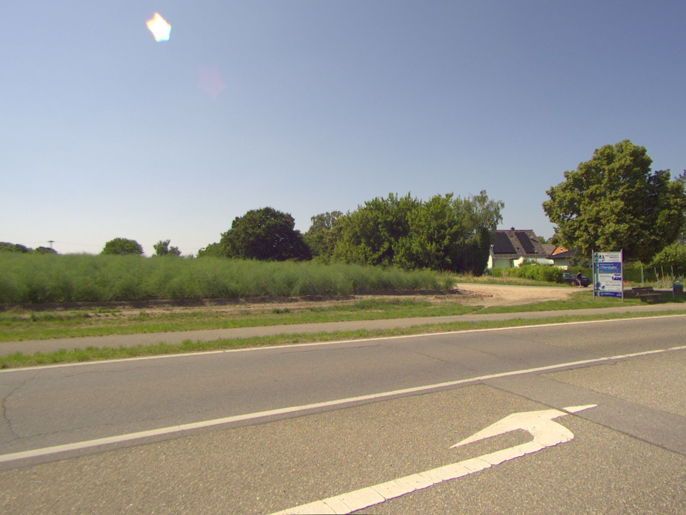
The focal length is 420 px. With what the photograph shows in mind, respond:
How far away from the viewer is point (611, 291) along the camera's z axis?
23608mm

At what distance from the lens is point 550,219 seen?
30607 mm

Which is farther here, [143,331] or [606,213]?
[606,213]

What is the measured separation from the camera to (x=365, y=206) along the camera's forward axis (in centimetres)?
6813

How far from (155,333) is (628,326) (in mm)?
12037

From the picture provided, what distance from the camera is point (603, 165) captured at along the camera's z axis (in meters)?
26.9

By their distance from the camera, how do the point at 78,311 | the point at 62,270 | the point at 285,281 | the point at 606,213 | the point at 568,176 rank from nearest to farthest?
1. the point at 78,311
2. the point at 62,270
3. the point at 285,281
4. the point at 606,213
5. the point at 568,176

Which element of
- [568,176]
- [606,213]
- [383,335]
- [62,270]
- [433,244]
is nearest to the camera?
[383,335]

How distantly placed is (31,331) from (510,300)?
20.6 m

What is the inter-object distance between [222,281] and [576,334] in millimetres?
13684

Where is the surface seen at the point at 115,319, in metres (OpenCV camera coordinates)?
(-7.43, 1.96, 13.67)

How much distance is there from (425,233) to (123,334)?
172 feet

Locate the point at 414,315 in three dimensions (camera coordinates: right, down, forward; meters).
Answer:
(2.67, 2.05, 15.70)

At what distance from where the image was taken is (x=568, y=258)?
6177 cm

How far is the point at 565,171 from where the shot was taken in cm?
2976

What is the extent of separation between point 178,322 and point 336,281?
886 cm

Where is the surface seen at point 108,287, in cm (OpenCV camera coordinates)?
(-907, 111, 1618)

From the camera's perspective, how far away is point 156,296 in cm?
1688

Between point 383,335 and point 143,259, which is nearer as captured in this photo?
point 383,335

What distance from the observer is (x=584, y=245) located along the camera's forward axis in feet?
88.5

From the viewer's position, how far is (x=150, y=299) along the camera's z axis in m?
16.6

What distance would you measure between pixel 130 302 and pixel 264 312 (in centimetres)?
517

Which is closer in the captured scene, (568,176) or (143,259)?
(143,259)
